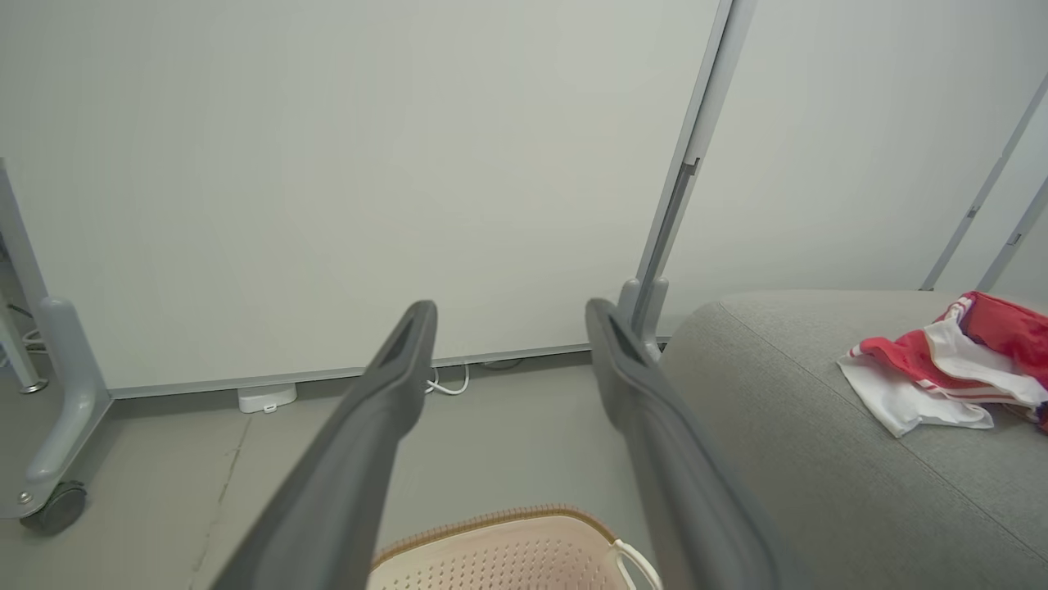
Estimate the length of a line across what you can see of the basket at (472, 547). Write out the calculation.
Real span ~ 25.0 cm
Edge pixels: (386, 547), (632, 547)
Span in pixels = 632 - 386 = 246 px
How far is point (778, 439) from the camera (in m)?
0.453
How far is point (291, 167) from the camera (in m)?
0.539
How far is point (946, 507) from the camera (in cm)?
31.6
